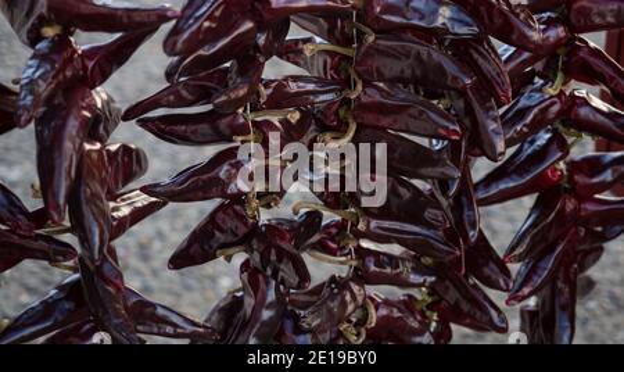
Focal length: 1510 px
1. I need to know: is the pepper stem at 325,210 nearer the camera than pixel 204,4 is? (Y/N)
N.
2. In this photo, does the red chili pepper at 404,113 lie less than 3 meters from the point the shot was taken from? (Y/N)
Y.
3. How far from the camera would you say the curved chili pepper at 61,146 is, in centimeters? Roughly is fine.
124 centimeters.
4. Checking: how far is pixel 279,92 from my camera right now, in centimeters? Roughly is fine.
131 centimeters.
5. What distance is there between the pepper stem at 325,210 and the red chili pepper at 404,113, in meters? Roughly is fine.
0.13 meters.
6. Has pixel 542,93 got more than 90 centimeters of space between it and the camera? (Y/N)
Y.
